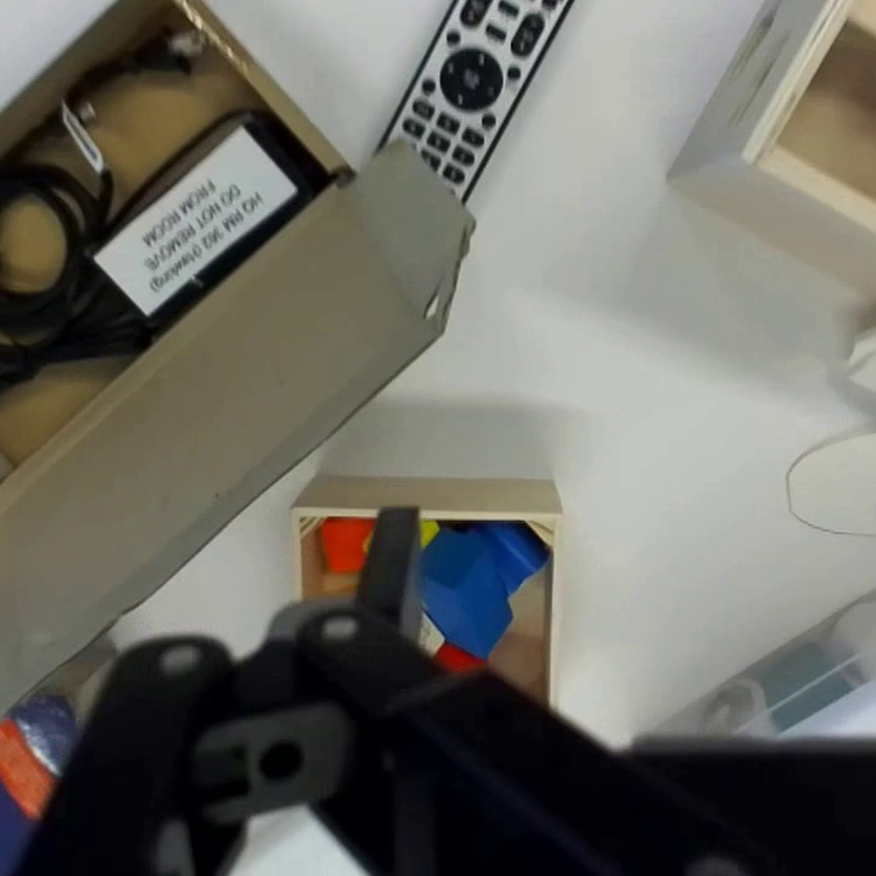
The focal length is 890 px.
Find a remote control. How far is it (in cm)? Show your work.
Location: (471, 79)
Edges: (428, 52), (520, 101)
Size in pixels = √((520 − 428)² + (101 − 52)²) = 104 px
Physical size ≈ 5.2 cm
Distance from the camera = focal length × physical size ÷ size in pixels = 890 × 5.2 ÷ 104 = 44.5 cm
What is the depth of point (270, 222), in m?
0.423
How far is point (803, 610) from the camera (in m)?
0.508
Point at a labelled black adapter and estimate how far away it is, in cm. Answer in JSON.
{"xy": [195, 218], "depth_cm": 41.9}
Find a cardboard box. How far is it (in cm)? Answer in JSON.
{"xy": [192, 451], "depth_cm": 34.3}
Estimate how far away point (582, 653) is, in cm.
51.2
